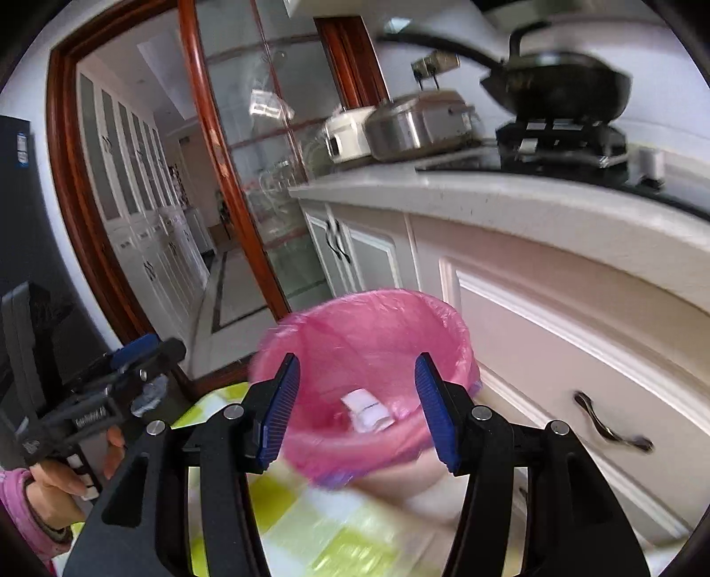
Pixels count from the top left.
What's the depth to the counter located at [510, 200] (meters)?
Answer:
0.193 m
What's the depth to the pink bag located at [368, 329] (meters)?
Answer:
0.393 m
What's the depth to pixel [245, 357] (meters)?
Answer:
1.514 m
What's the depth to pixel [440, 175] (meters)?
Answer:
0.328 m
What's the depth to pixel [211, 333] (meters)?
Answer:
1.893 m
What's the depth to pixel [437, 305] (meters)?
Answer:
0.310 m
